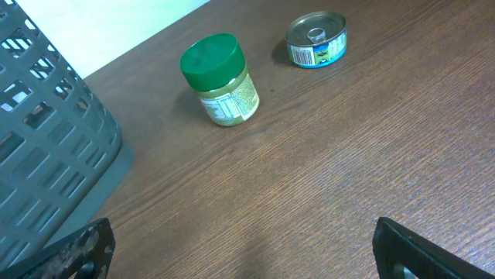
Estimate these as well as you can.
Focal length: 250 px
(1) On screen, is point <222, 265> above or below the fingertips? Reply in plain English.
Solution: In the photo, point <222, 265> is below the fingertips.
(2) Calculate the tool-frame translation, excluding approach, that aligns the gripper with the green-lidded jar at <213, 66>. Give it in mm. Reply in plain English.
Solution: In the tool frame, pointing the fingers straight at the green-lidded jar at <213, 66> calls for a shift of 31 millimeters to the left and 34 millimeters up.
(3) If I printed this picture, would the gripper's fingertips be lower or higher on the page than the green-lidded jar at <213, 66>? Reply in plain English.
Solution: The gripper's fingertips are lower in the picture.
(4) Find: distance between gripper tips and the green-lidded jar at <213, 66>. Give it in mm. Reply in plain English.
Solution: The green-lidded jar at <213, 66> is located 181 millimeters from the end effector's fingertips.
